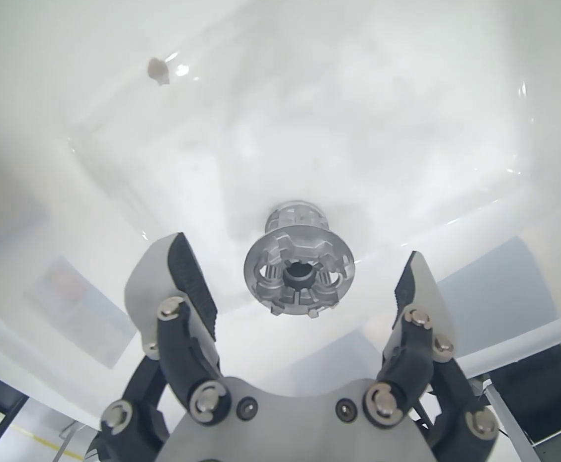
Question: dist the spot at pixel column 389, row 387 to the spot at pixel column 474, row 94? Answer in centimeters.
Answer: That's roughly 16.1 centimeters.

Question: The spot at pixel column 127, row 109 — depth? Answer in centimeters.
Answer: It's about 13.5 centimeters away.

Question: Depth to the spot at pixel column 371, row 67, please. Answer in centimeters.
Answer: Close to 12.6 centimeters.

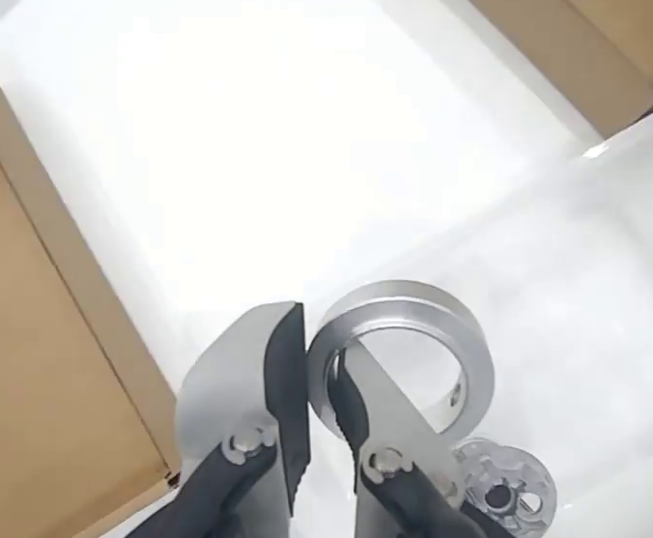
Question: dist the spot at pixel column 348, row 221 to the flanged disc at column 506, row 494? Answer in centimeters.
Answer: That's roughly 18.8 centimeters.

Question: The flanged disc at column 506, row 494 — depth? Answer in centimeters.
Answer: It's about 23.1 centimeters away.

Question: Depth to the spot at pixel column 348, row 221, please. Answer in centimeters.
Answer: Close to 31.6 centimeters.

